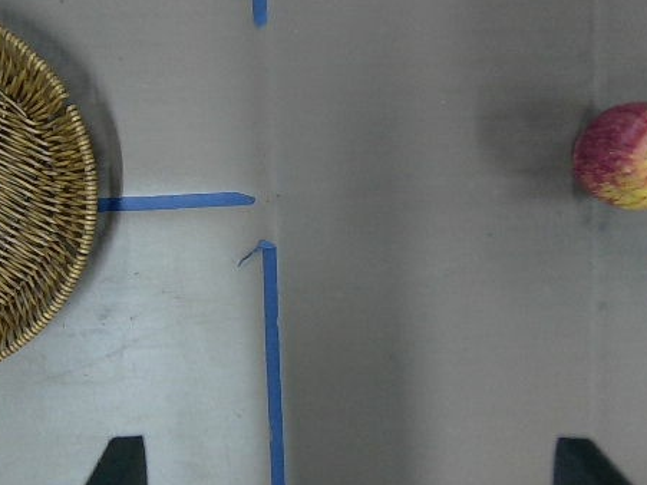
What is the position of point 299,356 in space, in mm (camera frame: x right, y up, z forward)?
(-18, -83, 484)

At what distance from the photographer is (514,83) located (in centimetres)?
48.4

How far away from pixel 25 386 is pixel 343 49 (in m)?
0.331

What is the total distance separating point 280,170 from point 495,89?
165 mm

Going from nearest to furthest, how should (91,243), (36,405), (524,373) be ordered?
(91,243) → (36,405) → (524,373)

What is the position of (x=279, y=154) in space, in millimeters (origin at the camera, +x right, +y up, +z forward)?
(-32, 63, 470)

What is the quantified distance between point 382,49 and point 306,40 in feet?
0.178

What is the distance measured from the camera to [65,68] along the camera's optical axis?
1.475ft

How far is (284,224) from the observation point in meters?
0.475

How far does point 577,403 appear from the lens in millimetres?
509

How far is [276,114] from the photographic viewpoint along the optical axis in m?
0.468

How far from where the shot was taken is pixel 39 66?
409 millimetres

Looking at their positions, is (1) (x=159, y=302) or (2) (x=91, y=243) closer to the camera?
(2) (x=91, y=243)

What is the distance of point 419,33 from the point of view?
1.551 ft

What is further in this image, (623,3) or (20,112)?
(623,3)

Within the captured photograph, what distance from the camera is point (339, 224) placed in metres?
0.479

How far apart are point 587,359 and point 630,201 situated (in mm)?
131

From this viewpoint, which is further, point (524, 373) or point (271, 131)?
point (524, 373)

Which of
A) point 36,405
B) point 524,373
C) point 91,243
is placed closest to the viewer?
point 91,243

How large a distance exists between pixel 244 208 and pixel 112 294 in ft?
0.370

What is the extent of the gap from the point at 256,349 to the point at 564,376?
0.230 metres

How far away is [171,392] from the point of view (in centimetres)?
47.7

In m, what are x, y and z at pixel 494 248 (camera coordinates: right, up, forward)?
(0.124, -0.005, 0.493)
